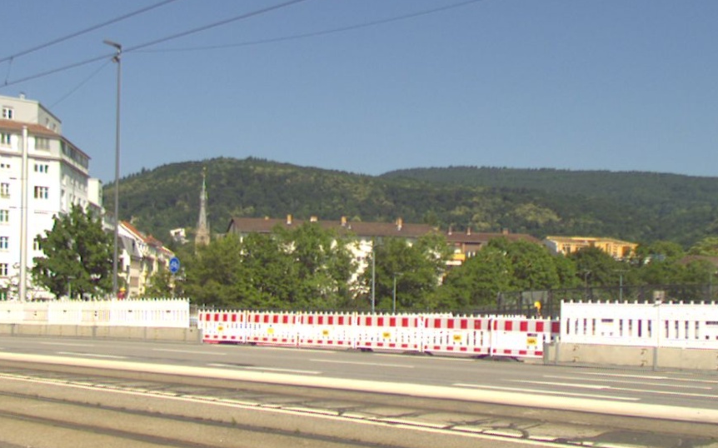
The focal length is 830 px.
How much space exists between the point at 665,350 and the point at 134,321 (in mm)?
18305

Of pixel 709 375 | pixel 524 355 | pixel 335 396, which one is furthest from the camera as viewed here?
pixel 524 355

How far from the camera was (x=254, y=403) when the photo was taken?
9.48 metres

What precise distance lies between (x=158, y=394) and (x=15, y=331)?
87.2ft

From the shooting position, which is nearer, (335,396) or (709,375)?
(335,396)

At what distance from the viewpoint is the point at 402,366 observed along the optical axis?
18.6 m

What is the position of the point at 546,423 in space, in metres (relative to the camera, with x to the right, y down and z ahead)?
(1.82, 1.91, 8.26)

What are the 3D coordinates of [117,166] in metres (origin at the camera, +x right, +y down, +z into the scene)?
(-10.56, -2.42, 35.45)

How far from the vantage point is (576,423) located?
8.35 meters

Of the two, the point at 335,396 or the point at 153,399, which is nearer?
the point at 153,399

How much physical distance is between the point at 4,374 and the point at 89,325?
18.7 meters

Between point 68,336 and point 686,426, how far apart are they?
2755 centimetres

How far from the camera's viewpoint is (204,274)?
78516 millimetres

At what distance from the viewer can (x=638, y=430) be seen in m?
7.95

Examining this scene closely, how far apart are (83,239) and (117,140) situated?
128 ft

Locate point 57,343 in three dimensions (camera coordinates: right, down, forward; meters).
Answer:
(-11.22, 4.29, 29.65)

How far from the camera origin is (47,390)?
34.7 ft

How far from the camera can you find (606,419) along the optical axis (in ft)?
29.0

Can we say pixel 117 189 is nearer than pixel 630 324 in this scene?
No

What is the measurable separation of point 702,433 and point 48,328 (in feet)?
96.0

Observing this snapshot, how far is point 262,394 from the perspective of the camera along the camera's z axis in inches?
420

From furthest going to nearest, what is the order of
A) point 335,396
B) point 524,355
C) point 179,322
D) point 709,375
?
point 179,322
point 524,355
point 709,375
point 335,396

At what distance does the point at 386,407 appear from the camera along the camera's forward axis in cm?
935
